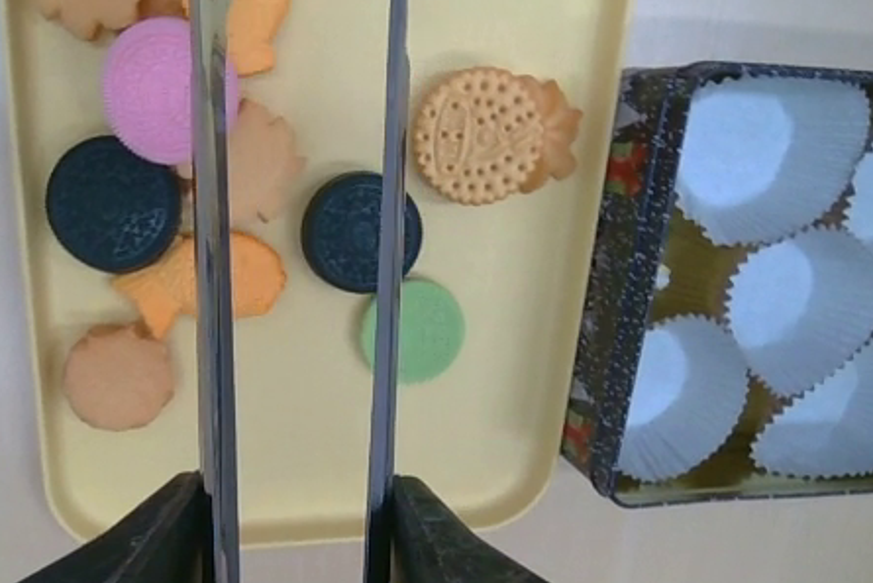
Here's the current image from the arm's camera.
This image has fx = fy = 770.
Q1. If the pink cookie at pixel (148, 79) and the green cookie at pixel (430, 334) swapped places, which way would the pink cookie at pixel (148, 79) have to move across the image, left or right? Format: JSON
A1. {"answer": "right"}

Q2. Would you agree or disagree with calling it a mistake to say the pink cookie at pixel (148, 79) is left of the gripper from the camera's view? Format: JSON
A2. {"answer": "disagree"}

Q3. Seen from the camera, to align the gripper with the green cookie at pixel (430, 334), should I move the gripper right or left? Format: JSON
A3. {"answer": "right"}

